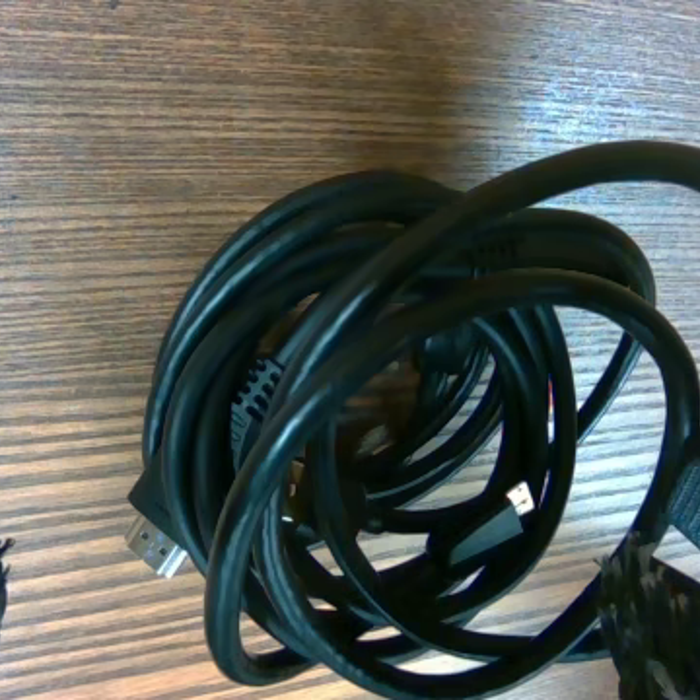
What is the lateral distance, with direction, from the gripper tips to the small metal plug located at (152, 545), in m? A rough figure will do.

left: 0.04m

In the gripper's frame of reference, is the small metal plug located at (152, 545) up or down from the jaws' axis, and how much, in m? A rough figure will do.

down: 0.03m

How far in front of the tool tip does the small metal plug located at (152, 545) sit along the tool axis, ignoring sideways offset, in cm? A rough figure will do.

4cm

